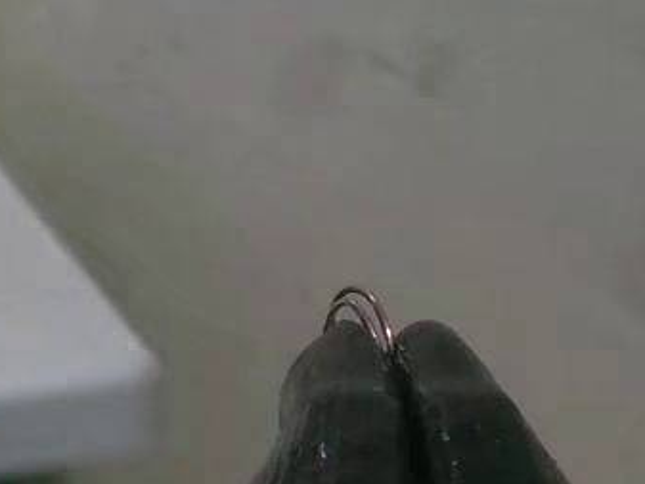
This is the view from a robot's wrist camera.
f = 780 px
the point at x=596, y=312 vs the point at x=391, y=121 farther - the point at x=391, y=121
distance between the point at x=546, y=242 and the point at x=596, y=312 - 3.5 centimetres
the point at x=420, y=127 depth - 37.0 centimetres
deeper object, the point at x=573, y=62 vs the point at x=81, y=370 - the point at x=81, y=370
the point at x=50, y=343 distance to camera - 37.7 centimetres
